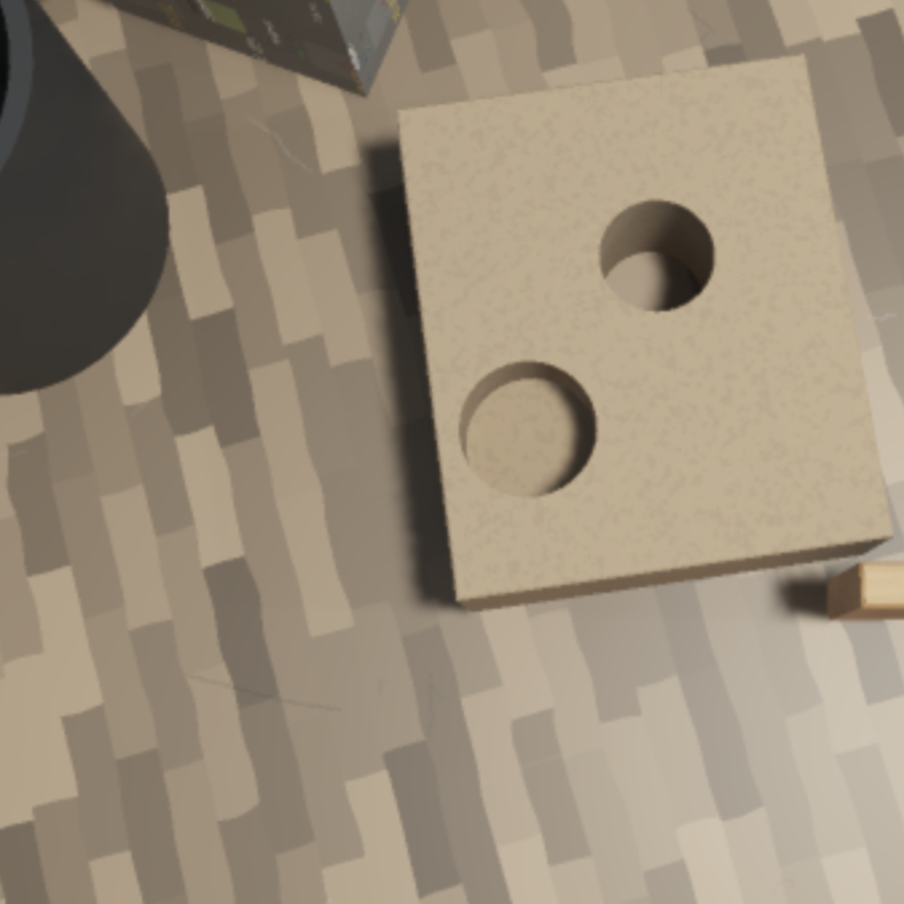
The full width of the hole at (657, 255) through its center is 2.7 cm.
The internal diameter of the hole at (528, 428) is 3.1 cm.
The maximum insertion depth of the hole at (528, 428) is 2.0 cm.
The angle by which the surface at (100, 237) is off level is 89°.
